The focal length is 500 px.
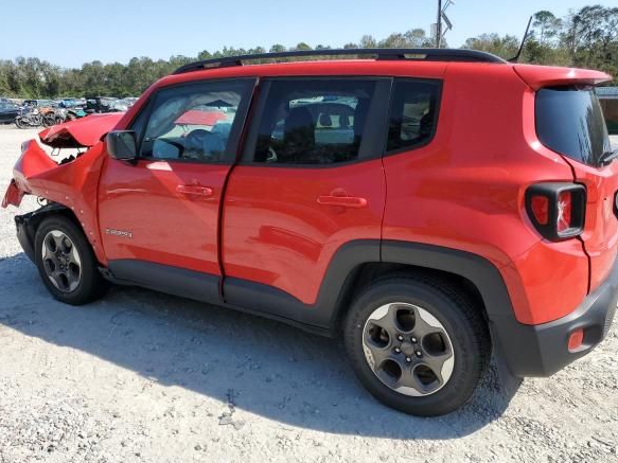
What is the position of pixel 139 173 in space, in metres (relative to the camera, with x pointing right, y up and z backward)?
(-1.13, 0.39, -3.37)

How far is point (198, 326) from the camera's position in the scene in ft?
12.0

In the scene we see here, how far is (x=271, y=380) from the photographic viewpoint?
9.71 ft

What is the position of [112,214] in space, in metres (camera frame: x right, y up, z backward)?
(-1.38, 0.12, -3.58)

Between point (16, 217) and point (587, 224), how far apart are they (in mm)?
4275

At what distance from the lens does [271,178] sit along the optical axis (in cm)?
280

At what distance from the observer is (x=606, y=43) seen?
190 feet

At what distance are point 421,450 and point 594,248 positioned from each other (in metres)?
1.24

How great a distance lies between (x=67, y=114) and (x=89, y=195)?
29.4 meters

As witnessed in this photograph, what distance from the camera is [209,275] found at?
317 centimetres

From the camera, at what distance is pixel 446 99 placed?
92.6 inches

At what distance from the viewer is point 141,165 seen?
3.39 m

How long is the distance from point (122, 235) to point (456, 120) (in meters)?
2.41

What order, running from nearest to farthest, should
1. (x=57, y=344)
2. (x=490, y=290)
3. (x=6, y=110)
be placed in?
(x=490, y=290) < (x=57, y=344) < (x=6, y=110)

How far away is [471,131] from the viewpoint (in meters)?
2.28

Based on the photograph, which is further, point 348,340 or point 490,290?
point 348,340

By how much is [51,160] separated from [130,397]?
93.7 inches

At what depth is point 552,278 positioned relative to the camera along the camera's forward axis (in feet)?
7.07

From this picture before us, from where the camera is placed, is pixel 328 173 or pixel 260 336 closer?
pixel 328 173

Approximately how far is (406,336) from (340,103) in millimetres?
1265

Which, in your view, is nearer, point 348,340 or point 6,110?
point 348,340

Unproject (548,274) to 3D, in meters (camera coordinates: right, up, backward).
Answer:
(1.03, -0.19, -2.15)

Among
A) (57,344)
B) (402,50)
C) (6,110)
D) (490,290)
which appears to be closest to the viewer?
(490,290)
